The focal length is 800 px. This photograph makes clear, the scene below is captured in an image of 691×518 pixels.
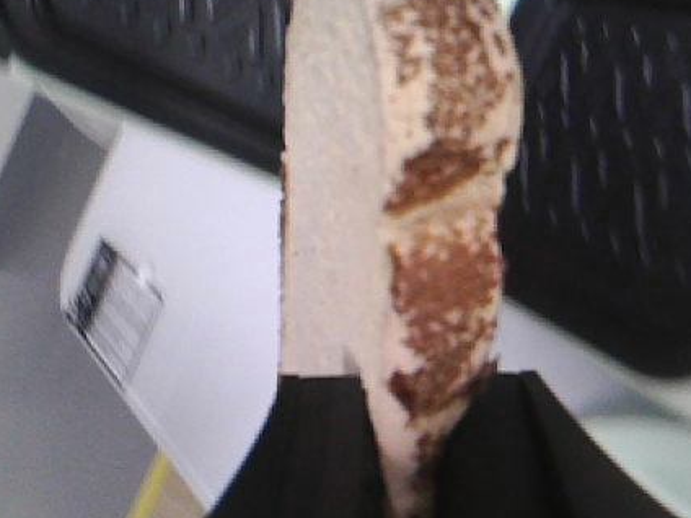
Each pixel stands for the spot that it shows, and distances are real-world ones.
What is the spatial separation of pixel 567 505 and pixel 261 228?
1.373ft

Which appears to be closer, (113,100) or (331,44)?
(331,44)

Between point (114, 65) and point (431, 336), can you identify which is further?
point (114, 65)

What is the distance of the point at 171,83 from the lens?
0.903 ft

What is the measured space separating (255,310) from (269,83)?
205 mm

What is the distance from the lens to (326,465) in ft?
0.292

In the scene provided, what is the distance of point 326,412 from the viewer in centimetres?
9.8

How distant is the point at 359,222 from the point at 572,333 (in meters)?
0.167

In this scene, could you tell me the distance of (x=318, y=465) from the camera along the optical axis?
8.9cm

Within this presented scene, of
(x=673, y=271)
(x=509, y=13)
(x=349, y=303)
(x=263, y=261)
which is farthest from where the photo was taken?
(x=263, y=261)

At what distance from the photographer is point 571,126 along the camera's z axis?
27.4 centimetres

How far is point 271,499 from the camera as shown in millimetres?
85

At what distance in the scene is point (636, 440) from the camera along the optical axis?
10.57 inches

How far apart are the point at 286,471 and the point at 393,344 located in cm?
1.8

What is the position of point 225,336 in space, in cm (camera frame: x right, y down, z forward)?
(-7.1, 4.6, 48.7)

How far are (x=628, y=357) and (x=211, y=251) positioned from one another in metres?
0.336

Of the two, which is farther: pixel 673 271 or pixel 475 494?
pixel 673 271

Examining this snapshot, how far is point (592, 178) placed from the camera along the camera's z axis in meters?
0.262

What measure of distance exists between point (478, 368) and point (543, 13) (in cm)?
23.0

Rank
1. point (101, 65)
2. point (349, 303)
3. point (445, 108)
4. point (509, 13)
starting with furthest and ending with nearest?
point (509, 13)
point (101, 65)
point (349, 303)
point (445, 108)

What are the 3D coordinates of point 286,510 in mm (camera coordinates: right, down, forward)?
(-6, 25, 83)

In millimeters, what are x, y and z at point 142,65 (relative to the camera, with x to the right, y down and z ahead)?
(-67, -65, 270)

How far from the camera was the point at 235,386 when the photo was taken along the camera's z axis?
18.44 inches
